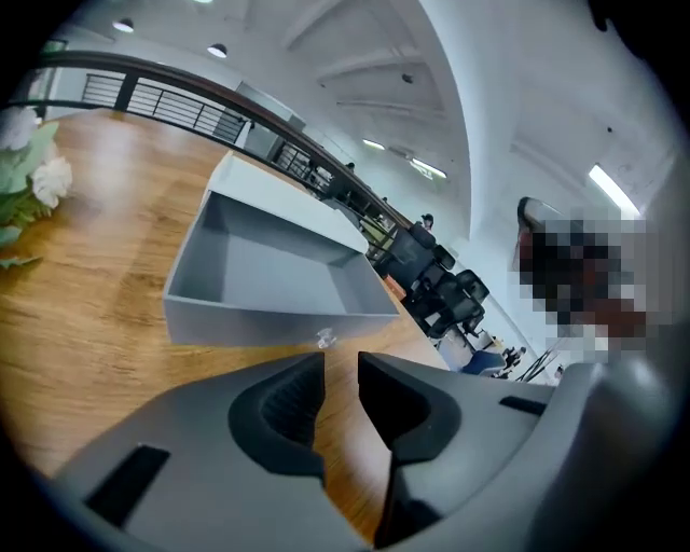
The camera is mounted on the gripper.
how much behind the drawer located at (x=271, y=275) is pixel (x=425, y=169)
[A] 14.3 feet [B] 20.7 feet
A
If you measured from the camera, would pixel (x=461, y=333) or pixel (x=431, y=256) be closer?
[A] pixel (x=431, y=256) [B] pixel (x=461, y=333)
A
Can you tell me which is farther away, pixel (x=370, y=300) or pixel (x=414, y=245)?
[A] pixel (x=414, y=245) [B] pixel (x=370, y=300)
A
Give the depth of pixel (x=483, y=233) relative to the camera.
[A] 14.0 feet [B] 6.5 feet [C] 3.1 feet
A
What distance is pixel (x=471, y=207) from the camera at?
[A] 8.6 feet [B] 5.2 feet
A
Please estimate how far pixel (x=431, y=256) lies from the drawer located at (x=271, y=275).
[A] 6.3 feet [B] 3.5 feet [C] 2.0 feet [D] 11.4 feet
A
